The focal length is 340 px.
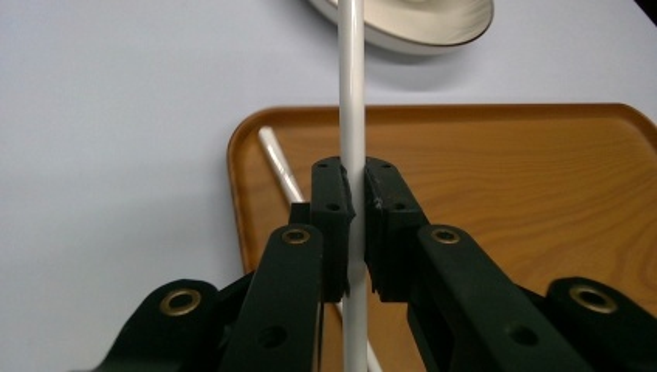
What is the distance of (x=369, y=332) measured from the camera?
159 millimetres

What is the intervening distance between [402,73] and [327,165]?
0.174 meters

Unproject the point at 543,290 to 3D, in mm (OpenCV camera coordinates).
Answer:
(129, 63, 201)

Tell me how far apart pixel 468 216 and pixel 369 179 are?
136 millimetres

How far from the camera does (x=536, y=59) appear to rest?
0.321 meters

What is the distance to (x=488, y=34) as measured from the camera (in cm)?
31.2

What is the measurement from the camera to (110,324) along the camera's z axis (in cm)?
13.0

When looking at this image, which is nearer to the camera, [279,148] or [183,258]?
[183,258]

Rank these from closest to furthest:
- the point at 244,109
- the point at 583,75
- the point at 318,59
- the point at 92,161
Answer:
1. the point at 92,161
2. the point at 244,109
3. the point at 318,59
4. the point at 583,75

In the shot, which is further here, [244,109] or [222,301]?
[244,109]

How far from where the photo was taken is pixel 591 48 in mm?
368

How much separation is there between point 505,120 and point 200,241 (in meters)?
0.234

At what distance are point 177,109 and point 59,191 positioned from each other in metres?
0.066

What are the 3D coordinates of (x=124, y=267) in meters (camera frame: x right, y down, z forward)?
(-0.086, 0.034, 0.140)

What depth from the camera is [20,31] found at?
170 mm

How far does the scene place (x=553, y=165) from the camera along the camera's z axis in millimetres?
255

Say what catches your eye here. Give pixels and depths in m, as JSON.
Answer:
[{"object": "white chopstick", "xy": [350, 93], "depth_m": 0.100}]

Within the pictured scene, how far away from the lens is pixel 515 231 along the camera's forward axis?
0.702 ft
